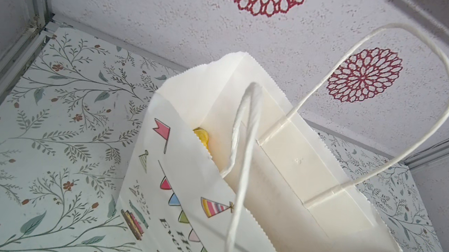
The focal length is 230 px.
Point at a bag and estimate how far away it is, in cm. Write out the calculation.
Pixel: (171, 208)
Edges: (131, 160), (394, 240)
Size in pixels = sqrt((394 - 131)**2 + (240 - 160)**2) = 275 px
Actual size ~ 24.2 cm
Distance = focal length * actual size / size in pixels = 230 * 24.2 / 275 = 20.2 cm
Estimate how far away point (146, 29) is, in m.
0.525
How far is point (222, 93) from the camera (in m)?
0.247
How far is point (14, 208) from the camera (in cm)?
30.7
